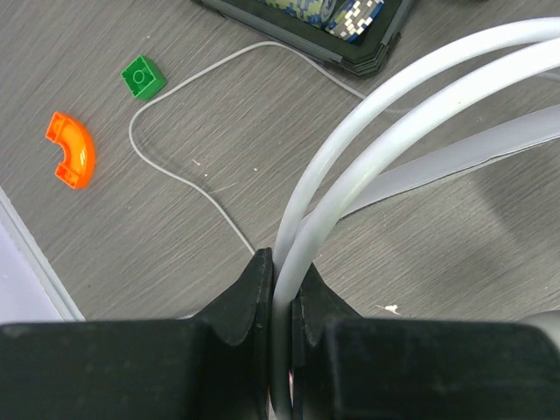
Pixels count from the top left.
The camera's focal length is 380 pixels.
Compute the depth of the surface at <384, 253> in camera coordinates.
35.2 cm
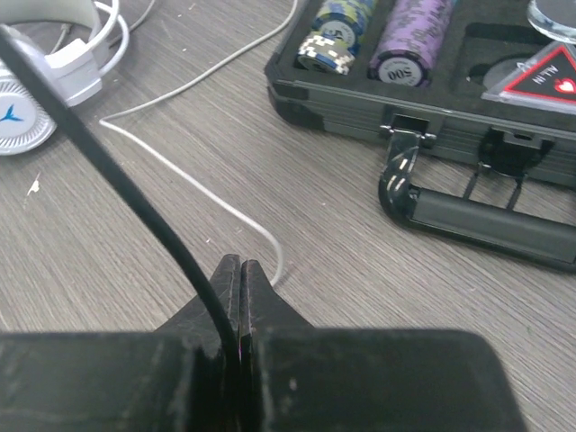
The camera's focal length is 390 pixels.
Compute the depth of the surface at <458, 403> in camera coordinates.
3.2 cm
